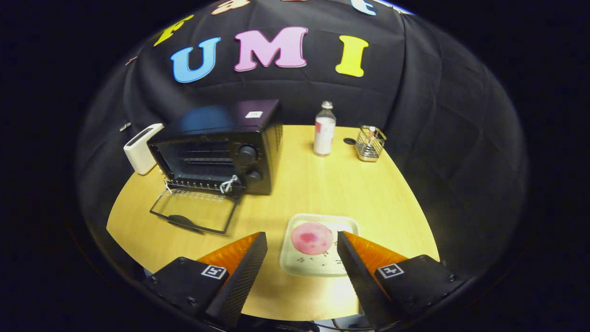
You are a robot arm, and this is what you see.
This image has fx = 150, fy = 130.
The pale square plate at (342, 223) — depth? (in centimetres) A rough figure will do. 30
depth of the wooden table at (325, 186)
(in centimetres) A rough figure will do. 39
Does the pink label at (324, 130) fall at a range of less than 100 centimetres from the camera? yes
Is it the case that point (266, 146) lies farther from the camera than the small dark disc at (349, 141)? no
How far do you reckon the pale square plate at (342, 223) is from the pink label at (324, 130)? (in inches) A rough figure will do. 12
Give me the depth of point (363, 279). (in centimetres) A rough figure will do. 6
